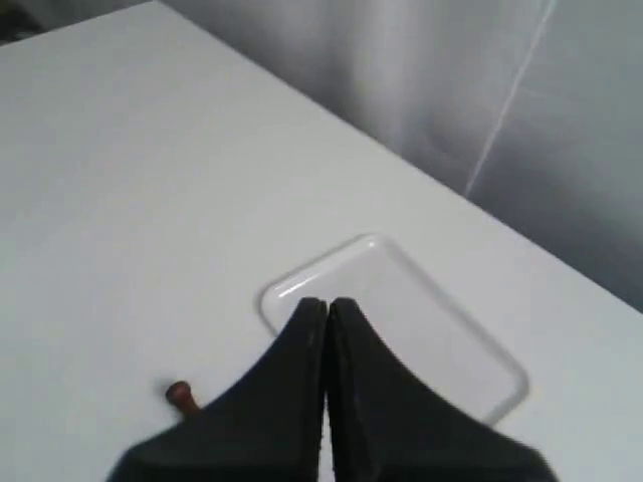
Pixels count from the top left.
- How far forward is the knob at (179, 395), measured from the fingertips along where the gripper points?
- 28.4 centimeters
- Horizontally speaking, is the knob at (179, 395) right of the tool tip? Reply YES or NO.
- NO
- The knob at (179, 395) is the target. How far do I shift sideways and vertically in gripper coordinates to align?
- left: 13.1 centimeters / down: 24.4 centimeters
